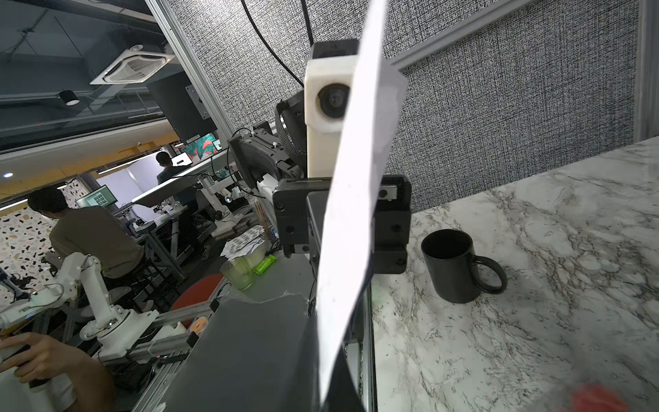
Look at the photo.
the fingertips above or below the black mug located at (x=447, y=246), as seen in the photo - Below.
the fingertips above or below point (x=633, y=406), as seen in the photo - Above.
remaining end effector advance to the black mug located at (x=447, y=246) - 314 millimetres.
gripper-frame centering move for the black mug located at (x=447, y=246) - Right by 251 millimetres, then down by 197 millimetres.
